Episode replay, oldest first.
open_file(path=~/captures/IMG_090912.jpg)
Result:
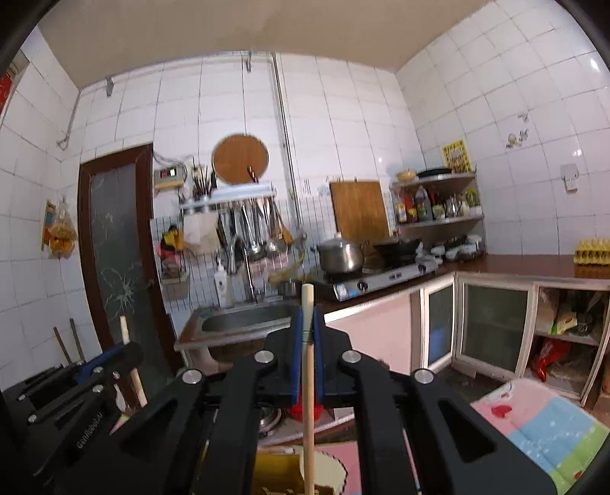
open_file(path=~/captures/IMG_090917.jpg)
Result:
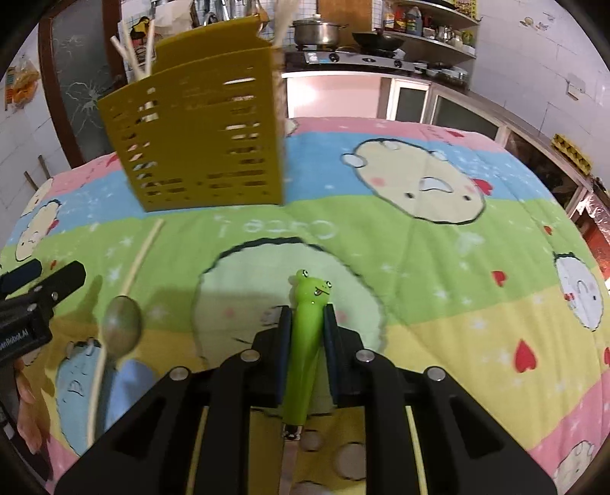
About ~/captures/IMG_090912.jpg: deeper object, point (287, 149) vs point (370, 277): point (287, 149)
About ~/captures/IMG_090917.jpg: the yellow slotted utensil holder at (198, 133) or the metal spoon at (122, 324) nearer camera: the metal spoon
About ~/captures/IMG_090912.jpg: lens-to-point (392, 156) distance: 1.8 m
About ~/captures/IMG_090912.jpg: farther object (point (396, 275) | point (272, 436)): point (396, 275)
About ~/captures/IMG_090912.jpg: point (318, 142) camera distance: 1.6 m
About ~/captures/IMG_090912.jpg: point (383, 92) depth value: 1.8 m
